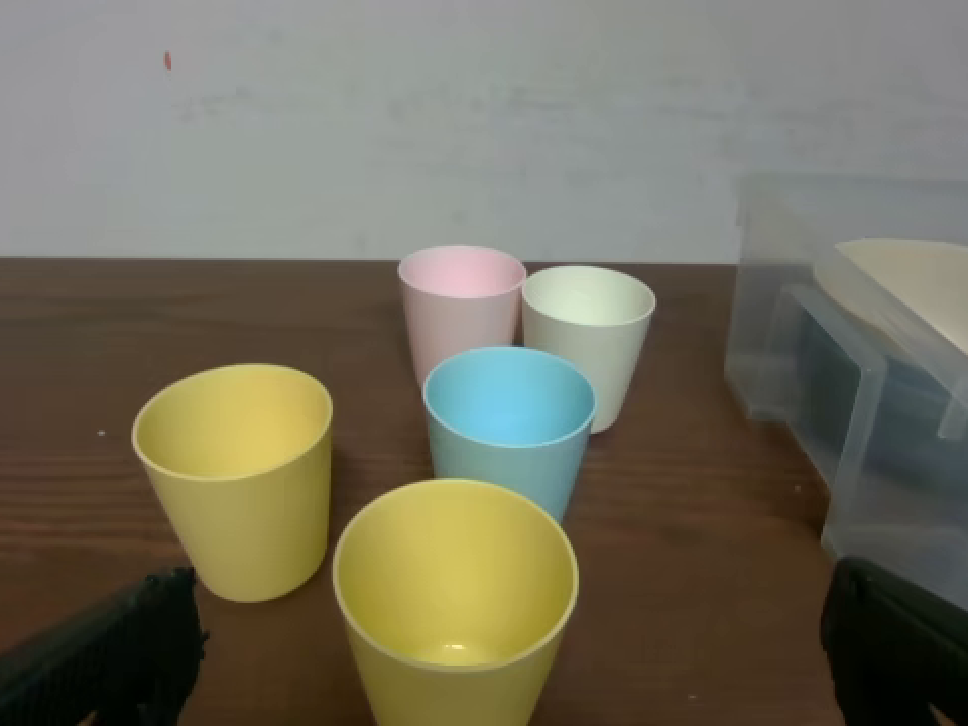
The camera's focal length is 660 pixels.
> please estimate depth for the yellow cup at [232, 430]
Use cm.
around 29.2 centimetres
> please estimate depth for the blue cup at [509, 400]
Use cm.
around 32.2 centimetres
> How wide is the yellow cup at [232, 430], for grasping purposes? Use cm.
around 6.4 centimetres
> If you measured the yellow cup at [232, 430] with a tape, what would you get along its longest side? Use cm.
around 10.0 centimetres
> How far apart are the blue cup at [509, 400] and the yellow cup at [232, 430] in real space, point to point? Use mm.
around 128 millimetres
